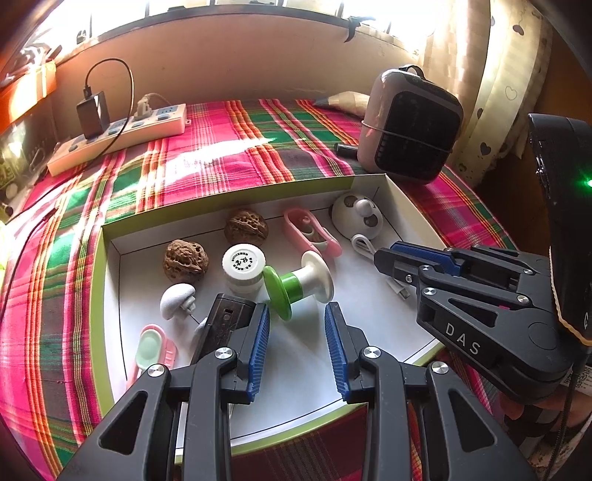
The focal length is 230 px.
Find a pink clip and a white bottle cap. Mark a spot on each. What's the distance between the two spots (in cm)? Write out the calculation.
Pink clip: pixel (303, 229), depth: about 16.6 cm
White bottle cap: pixel (243, 261), depth: about 13.5 cm
Gap in the image plane: about 4.3 cm
Depth gap = 16.6 - 13.5 = 3.1 cm
Straight-line distance = sqrt(gap in the image plane^2 + depth gap^2) = sqrt(4.3^2 + 3.1^2) = 5.3 cm
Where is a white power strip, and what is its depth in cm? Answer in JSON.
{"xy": [169, 121], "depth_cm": 23.8}
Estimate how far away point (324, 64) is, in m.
0.386
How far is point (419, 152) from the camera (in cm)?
21.2
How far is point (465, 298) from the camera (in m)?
0.081
